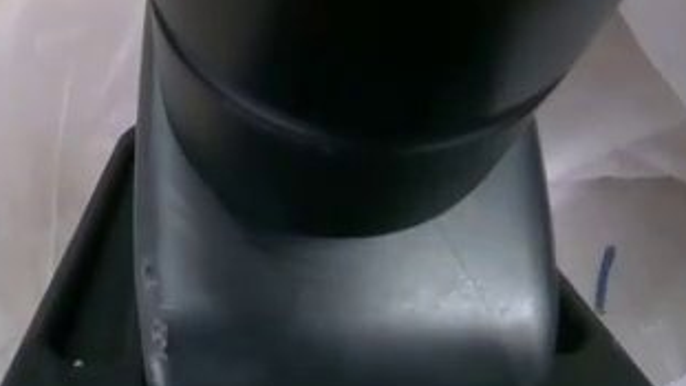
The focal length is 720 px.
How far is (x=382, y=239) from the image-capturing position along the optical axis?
73 mm

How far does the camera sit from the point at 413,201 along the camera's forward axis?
0.066 m

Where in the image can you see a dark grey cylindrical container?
[400, 45]

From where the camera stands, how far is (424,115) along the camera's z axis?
5.3 centimetres

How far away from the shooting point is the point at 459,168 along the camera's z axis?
0.209 feet
